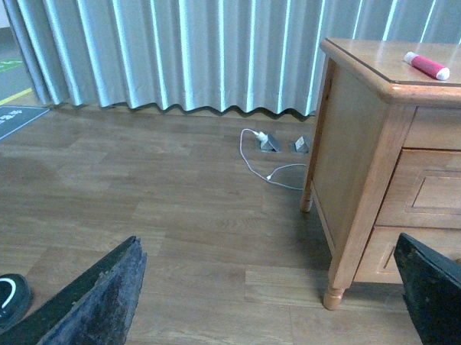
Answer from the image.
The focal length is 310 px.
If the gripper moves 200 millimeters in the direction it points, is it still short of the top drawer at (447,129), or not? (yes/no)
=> yes
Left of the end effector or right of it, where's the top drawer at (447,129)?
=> right
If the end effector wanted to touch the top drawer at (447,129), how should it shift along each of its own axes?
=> right: 288 millimeters; down: 74 millimeters; forward: 330 millimeters
